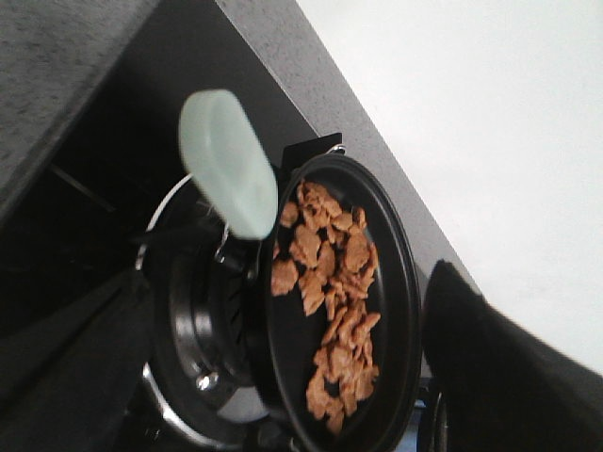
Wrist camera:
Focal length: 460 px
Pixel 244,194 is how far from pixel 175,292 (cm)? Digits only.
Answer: 11.2
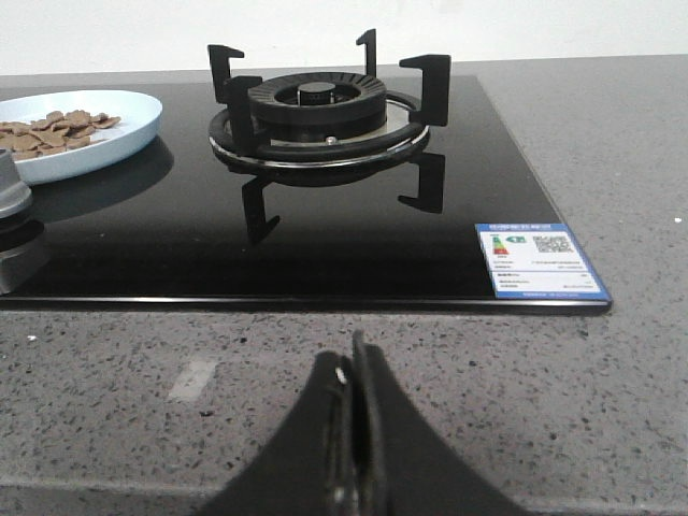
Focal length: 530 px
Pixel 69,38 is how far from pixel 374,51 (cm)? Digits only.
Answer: 43.9
